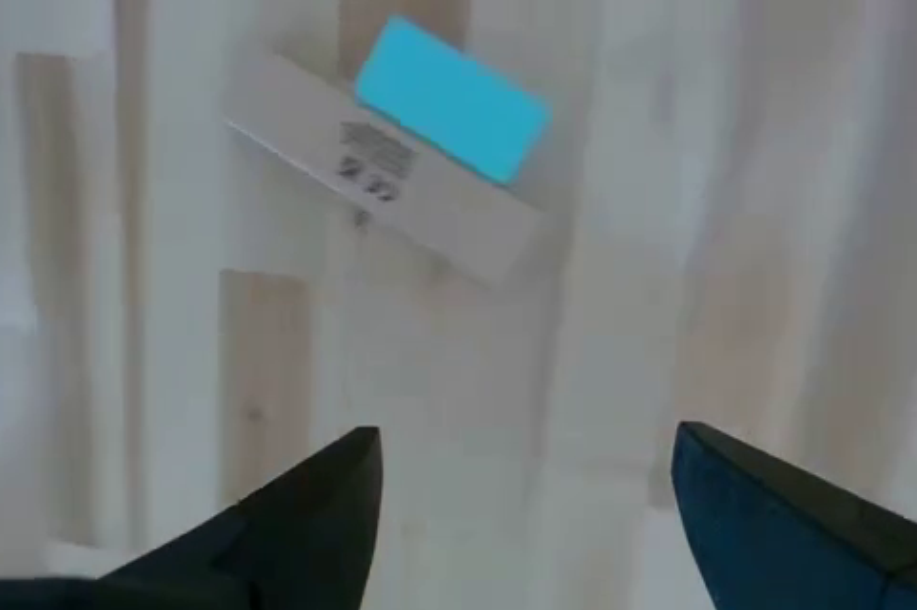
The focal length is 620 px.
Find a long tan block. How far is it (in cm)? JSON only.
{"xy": [395, 176], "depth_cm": 21.2}
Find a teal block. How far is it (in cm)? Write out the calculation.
Pixel: (452, 100)
Opposite edges: (370, 53), (531, 148)
Apparent span = sqrt((531 - 370)^2 + (148 - 53)^2) = 187 px
Real span: about 6.2 cm
Depth = focal length * real span / apparent span = 620 * 6.2 / 187 = 20.6 cm
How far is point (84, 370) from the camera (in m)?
0.265
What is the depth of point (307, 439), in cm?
25.6
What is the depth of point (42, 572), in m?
0.293
